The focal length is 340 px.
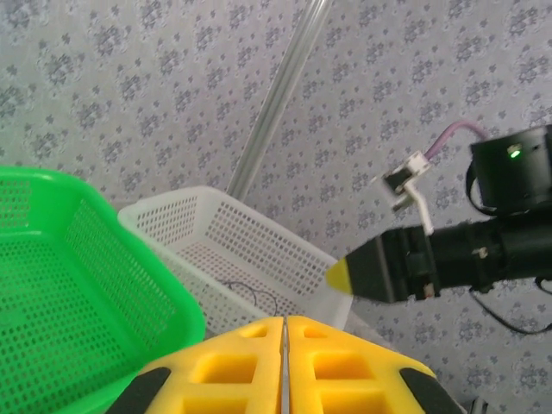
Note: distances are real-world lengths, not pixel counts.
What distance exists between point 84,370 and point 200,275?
0.515 feet

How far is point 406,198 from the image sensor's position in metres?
0.320

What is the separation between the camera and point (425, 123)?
685mm

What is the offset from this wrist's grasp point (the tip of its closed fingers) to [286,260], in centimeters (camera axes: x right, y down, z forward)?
(1.1, 6.6, 56.1)

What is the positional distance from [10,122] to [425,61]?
74.1 centimetres

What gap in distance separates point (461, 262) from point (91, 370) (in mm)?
391

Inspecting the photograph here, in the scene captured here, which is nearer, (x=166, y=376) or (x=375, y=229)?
(x=166, y=376)

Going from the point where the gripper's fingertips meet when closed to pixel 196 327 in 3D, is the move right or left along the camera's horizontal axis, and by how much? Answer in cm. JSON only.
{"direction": "left", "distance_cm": 9.1}

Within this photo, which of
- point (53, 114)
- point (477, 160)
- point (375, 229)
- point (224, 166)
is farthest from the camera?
point (224, 166)

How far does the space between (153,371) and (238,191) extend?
91.2 cm

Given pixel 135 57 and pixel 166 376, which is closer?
pixel 166 376

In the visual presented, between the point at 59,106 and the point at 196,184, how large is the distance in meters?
0.367

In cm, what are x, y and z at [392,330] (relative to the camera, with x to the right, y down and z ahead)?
(24.4, 26.8, 73.4)

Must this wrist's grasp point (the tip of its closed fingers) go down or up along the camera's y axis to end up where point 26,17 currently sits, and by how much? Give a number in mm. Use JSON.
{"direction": "up", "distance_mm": 293}

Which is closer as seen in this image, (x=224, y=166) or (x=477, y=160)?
(x=477, y=160)

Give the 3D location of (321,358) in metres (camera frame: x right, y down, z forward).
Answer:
(0.009, 0.031, 0.070)

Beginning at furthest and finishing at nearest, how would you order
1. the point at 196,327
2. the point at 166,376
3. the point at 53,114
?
1. the point at 53,114
2. the point at 196,327
3. the point at 166,376

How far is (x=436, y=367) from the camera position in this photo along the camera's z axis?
68.3 cm

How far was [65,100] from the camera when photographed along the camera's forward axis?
544mm

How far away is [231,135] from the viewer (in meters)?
0.859

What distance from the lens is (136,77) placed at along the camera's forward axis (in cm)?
60.6

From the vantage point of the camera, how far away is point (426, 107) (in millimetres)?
682

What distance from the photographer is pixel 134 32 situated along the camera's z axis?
56.2 centimetres

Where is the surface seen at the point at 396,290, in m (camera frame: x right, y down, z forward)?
(0.097, 0.069, 0.282)

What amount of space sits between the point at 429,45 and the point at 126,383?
2.459ft

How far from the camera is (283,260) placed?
655 mm

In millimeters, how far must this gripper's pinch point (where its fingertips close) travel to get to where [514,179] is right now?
250
